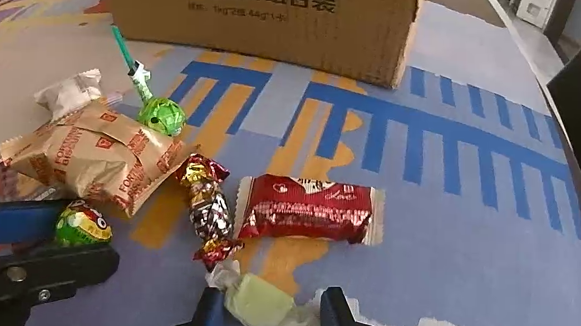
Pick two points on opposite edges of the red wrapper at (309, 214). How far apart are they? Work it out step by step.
Real size ≈ 2.3 cm
Edge pixels: (308, 237), (311, 179)
Size in the image = sqrt((311 - 308)^2 + (237 - 179)^2) = 58 px
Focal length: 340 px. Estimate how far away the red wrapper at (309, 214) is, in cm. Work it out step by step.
Depth = focal length * real size / size in the image = 340 * 2.3 / 58 = 13.5 cm
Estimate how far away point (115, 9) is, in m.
0.224
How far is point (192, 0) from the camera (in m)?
0.198
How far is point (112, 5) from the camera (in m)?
0.221
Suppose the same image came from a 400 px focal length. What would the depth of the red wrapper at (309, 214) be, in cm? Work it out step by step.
Depth = focal length * real size / size in the image = 400 * 2.3 / 58 = 15.9 cm
